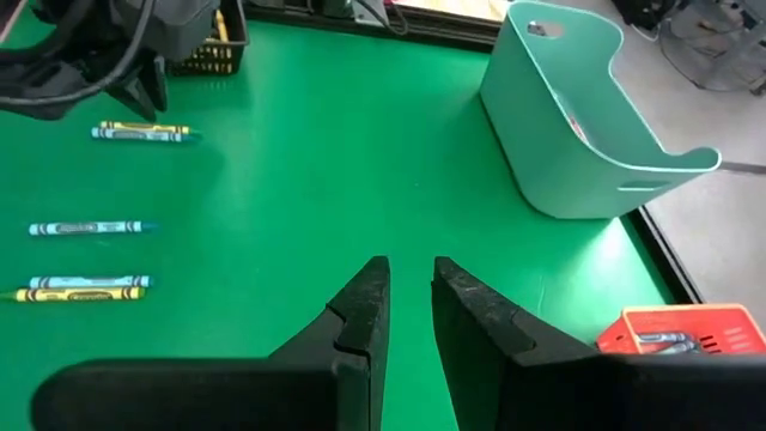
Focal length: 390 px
### What move in the gripper's own frame would carry the fingertips to the yellow crayon at (86, 293)? Report lengths in cm. A rough figure will do. Number only. Positive means right and up and forward.
-23, -10, 15

### What side-to-side motion aligns the claw with the blue crayon at (99, 132)? Report lengths in cm. A rough figure will do. Number only. Count right as positive.
-28

### The blue crayon at (99, 132): still ahead of the fingertips after they advance 40 centimetres in the direction they face?
nope

